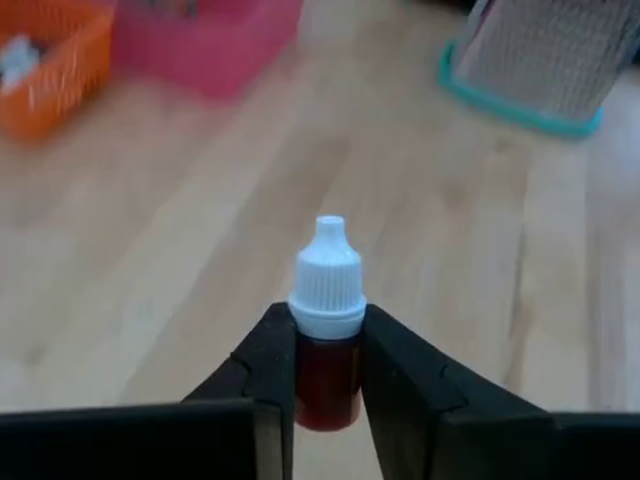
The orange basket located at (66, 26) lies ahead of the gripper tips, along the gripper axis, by twenty-eight centimetres.
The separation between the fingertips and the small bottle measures two centimetres.
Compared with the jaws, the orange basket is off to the left.
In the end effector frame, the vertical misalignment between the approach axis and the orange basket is ten centimetres up.
